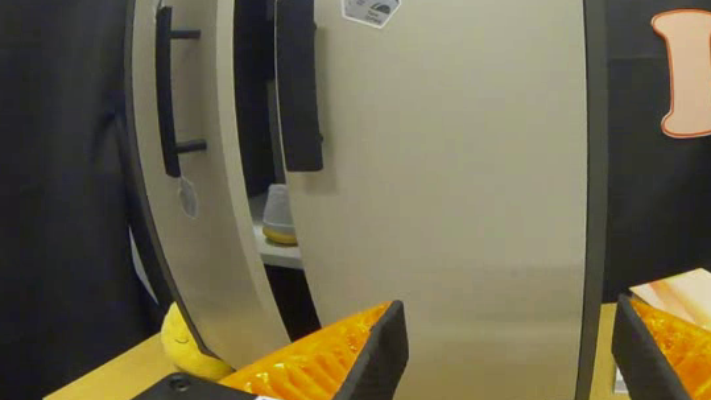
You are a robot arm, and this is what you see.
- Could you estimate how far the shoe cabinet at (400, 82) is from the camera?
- Approximately 284mm.
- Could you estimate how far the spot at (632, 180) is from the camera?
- Approximately 657mm.
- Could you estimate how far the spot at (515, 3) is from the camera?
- Approximately 244mm.
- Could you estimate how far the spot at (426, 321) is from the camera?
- Approximately 352mm.
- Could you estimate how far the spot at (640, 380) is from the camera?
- Approximately 95mm.
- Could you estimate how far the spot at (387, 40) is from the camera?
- Approximately 275mm.
